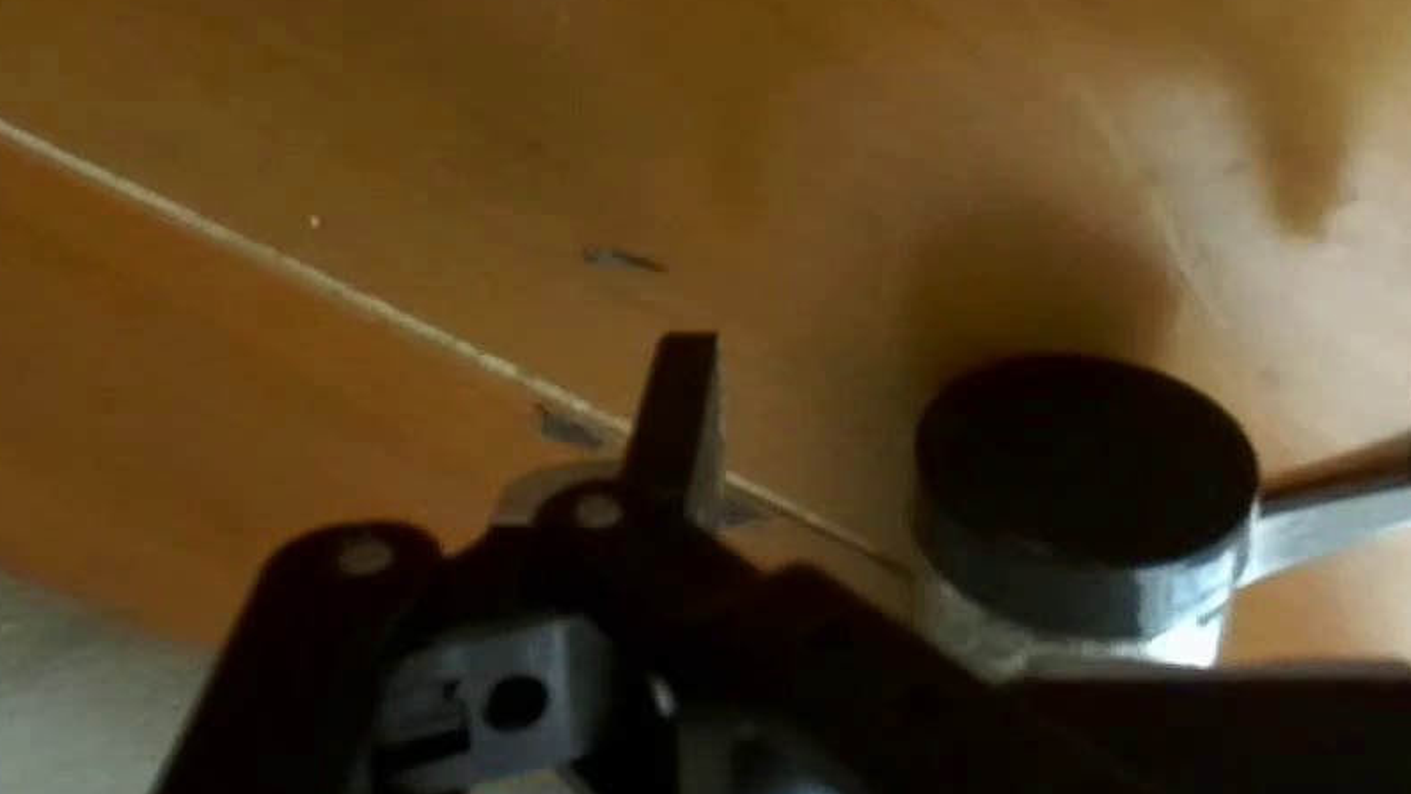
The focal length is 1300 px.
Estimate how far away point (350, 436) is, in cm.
19.7
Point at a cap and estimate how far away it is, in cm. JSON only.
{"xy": [1087, 494], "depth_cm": 16.5}
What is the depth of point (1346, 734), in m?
0.089
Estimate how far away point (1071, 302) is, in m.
0.182
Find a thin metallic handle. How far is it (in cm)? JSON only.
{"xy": [1333, 530], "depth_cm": 19.9}
